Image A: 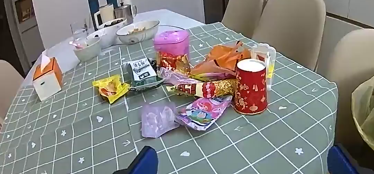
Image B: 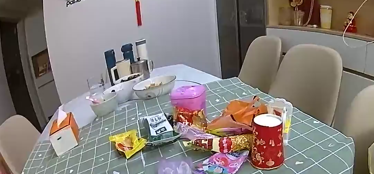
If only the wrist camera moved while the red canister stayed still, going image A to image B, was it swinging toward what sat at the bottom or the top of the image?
The top.

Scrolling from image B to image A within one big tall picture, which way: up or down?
Down.

